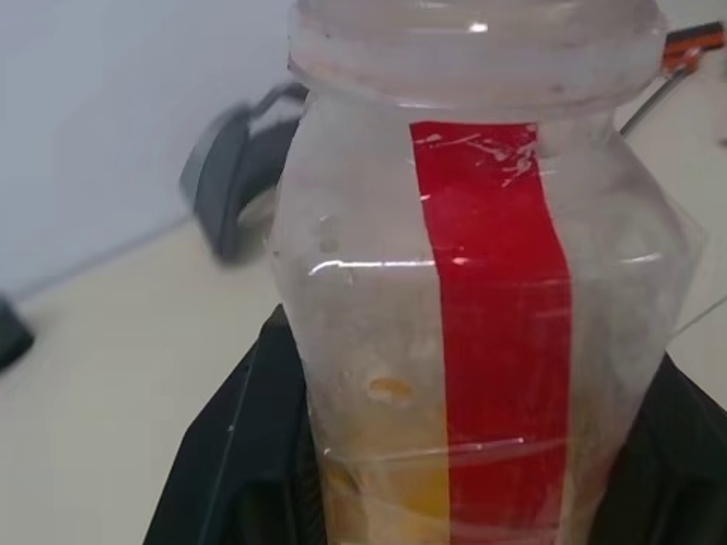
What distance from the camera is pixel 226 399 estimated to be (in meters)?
0.067

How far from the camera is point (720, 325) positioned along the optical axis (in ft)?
0.774

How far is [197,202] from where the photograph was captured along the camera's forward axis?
0.405 m

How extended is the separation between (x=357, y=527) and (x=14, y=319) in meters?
0.403

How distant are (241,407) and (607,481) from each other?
4.1cm

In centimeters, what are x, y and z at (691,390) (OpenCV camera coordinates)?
(3.7, 1.3, 6.5)

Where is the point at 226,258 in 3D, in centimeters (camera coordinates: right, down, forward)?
(-9.5, -1.0, 42.0)

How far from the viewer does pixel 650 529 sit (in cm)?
6.0

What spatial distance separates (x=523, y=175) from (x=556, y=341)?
0.055 feet

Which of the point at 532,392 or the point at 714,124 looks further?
the point at 714,124

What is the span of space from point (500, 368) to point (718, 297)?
0.239 m

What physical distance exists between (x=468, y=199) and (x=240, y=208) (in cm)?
37.1

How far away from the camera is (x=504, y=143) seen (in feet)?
0.197

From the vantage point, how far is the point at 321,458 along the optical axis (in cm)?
6.5

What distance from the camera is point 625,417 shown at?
0.061 metres

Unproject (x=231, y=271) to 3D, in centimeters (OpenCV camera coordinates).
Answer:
(-8.9, -0.1, 40.9)

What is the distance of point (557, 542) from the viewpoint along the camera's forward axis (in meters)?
0.066

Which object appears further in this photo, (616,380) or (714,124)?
(714,124)

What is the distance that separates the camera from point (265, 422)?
0.206 feet

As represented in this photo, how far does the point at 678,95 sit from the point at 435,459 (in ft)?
1.585
